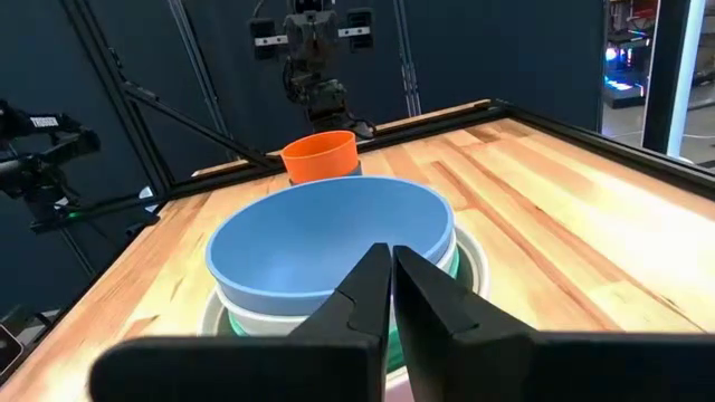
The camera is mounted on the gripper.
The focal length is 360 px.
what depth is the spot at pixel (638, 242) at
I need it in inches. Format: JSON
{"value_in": 12.8}
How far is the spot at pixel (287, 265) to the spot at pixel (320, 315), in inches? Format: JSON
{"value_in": 7.4}
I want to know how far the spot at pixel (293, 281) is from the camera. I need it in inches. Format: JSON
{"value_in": 9.5}
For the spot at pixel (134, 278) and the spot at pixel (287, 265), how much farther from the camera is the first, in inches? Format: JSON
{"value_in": 9.2}
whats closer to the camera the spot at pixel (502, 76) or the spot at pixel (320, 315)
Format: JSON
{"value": "spot at pixel (320, 315)"}
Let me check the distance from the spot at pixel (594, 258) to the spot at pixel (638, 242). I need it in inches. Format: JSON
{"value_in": 1.8}
